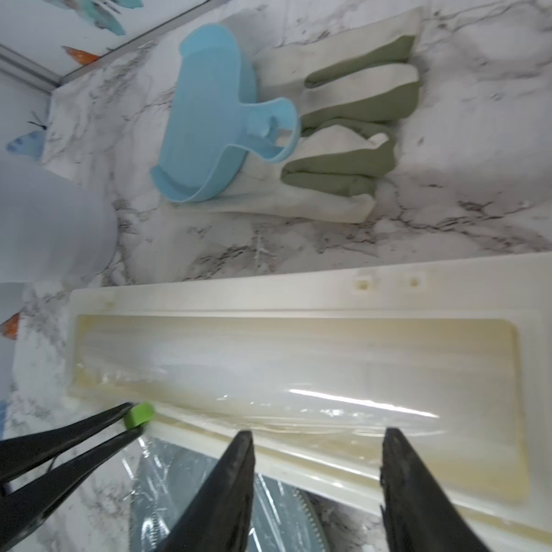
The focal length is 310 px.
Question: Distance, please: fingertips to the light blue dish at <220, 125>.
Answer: Roughly 10.5 in

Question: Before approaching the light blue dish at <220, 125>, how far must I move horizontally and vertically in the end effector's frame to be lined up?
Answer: Left: 3.3 in, up: 3.0 in

